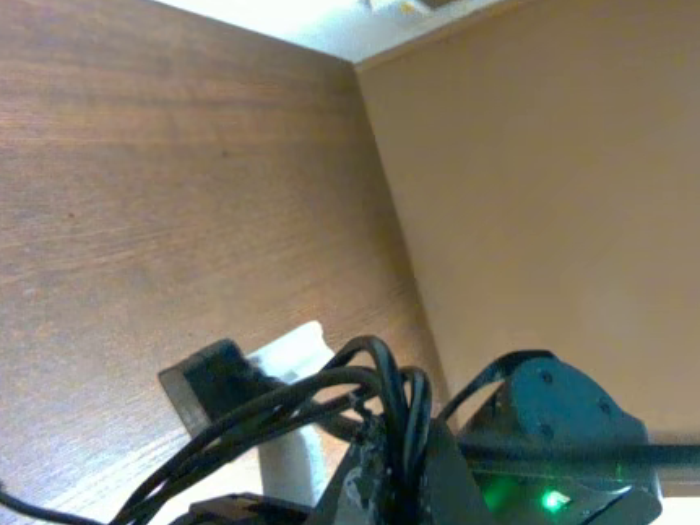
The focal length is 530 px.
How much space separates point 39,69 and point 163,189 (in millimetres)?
131

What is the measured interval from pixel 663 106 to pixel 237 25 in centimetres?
61.8

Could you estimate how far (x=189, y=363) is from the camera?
0.668 feet

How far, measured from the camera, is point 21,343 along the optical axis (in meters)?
0.38

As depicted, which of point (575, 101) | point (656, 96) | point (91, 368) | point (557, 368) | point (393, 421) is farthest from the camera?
point (575, 101)

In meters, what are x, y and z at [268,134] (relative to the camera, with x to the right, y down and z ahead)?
(-0.100, -0.162, 0.684)

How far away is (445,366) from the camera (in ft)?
3.25

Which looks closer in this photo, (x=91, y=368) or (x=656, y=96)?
(x=91, y=368)

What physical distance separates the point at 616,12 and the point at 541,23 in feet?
0.37

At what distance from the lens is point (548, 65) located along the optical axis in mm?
814

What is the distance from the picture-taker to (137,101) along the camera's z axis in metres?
0.52

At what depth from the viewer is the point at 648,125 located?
757 mm

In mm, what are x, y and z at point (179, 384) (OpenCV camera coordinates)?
(-63, 46, 208)

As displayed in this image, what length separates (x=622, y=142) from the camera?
0.78m

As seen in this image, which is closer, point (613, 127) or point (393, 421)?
point (393, 421)

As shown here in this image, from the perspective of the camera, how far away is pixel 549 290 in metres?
0.88

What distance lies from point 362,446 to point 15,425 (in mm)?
364

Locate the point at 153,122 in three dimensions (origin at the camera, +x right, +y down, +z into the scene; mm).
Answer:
(-185, -133, 527)

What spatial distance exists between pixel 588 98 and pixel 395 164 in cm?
35.3

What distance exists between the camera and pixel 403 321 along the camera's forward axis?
88.2cm

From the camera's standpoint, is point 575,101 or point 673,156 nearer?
point 673,156

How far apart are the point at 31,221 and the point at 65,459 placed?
0.17 metres

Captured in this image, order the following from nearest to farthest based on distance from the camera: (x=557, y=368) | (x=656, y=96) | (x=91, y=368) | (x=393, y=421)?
(x=393, y=421), (x=557, y=368), (x=91, y=368), (x=656, y=96)
